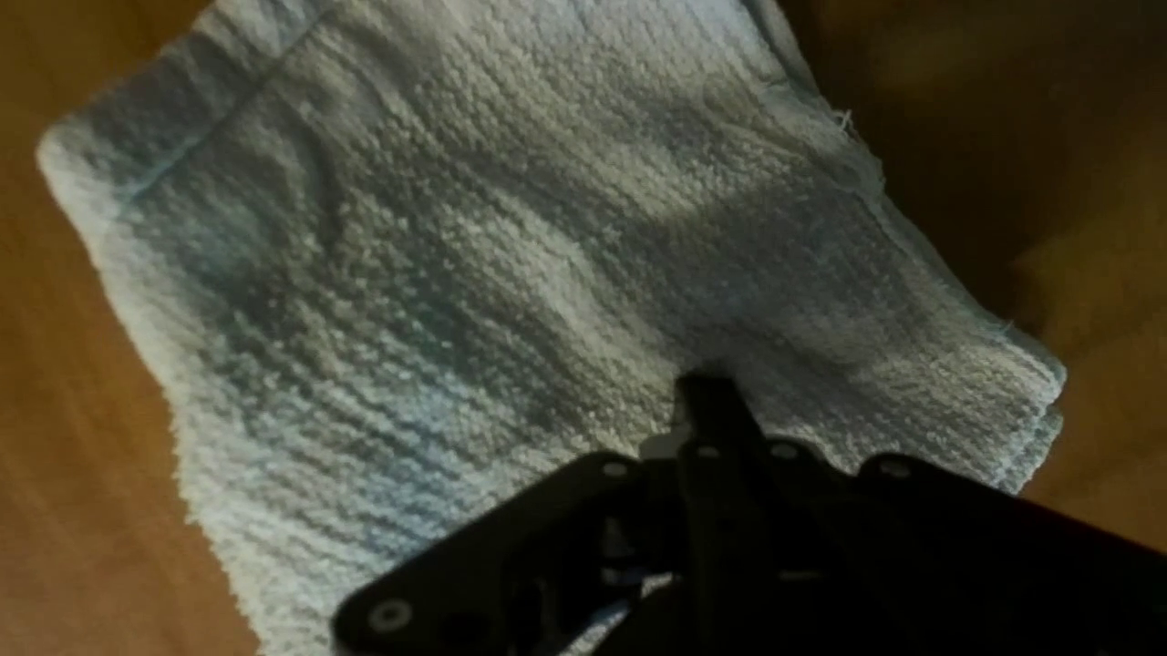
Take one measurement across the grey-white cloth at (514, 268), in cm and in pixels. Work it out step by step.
Physical size ≈ 18.0 cm
Edge pixels: (142, 357), (881, 182)
Apparent size = √((881 − 142)² + (357 − 182)²) = 759 px
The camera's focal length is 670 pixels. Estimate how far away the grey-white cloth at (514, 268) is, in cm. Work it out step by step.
Depth = focal length × physical size ÷ apparent size = 670 × 18.0 ÷ 759 = 15.9 cm
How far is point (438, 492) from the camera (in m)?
0.16
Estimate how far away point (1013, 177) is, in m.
0.20
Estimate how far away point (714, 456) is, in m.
0.12
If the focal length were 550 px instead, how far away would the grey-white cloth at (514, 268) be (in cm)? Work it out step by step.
Depth = focal length × physical size ÷ apparent size = 550 × 18.0 ÷ 759 = 13.0 cm
